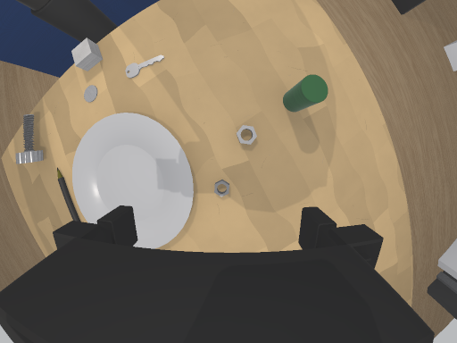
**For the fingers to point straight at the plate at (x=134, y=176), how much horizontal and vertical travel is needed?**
Left: 4.2 in / up: 0.4 in.

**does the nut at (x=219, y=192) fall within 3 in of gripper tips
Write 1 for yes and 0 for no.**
0

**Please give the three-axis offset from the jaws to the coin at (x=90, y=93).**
Left: 6.9 in / up: 4.6 in / forward: 4.5 in.

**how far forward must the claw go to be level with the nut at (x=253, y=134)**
4.2 in.

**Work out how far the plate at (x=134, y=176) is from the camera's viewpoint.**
9.1 in.

